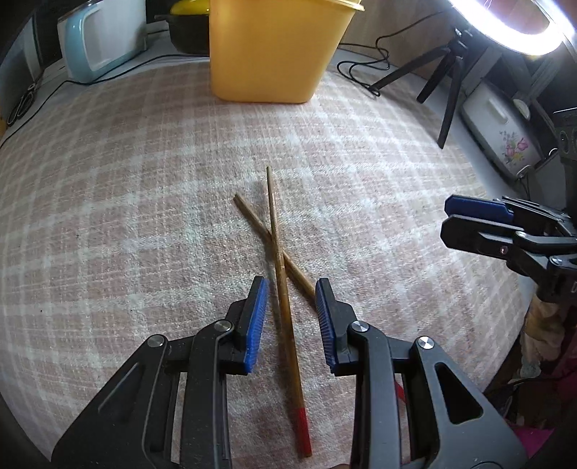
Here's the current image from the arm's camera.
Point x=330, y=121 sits 22.6 cm from the camera.
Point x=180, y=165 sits 16.1 cm from the camera.
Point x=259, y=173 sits 17.4 cm from the camera.
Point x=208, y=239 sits 14.4 cm from the camera.
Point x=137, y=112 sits 17.4 cm from the camera.
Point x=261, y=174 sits 17.5 cm from the camera.
